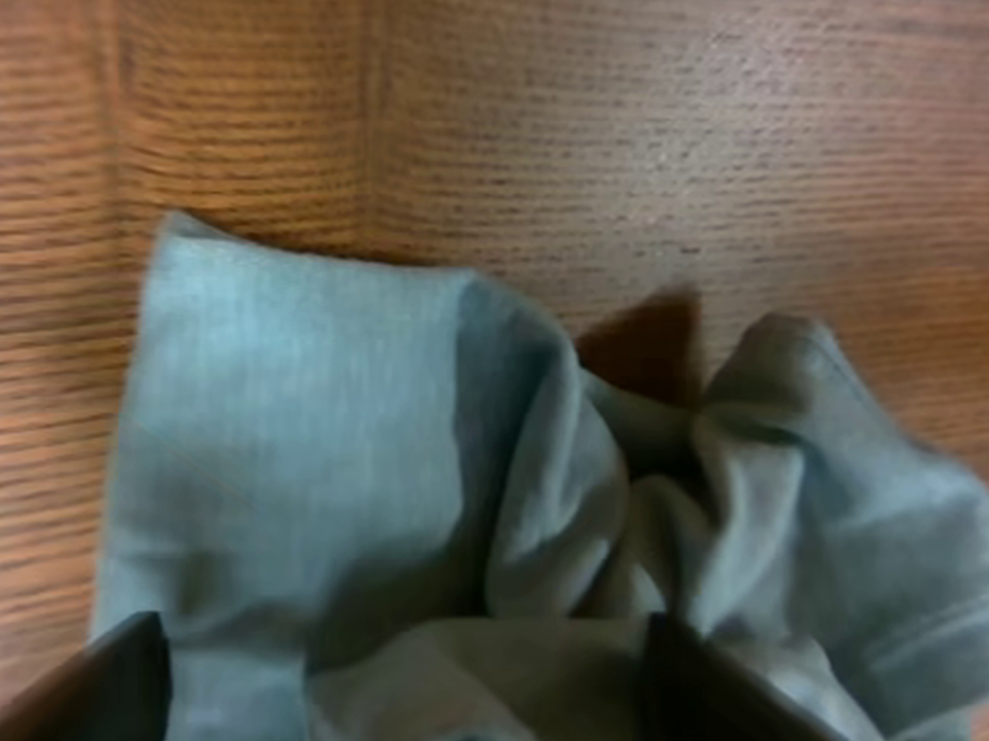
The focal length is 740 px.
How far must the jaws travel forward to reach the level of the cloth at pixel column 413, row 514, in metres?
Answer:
0.030 m
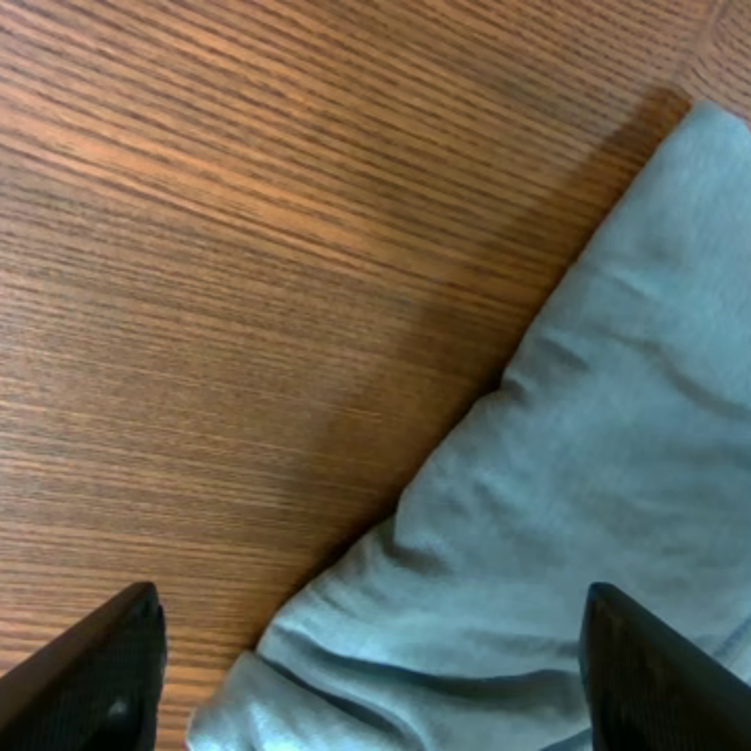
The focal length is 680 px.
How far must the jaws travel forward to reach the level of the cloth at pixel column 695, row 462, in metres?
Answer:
0.085 m
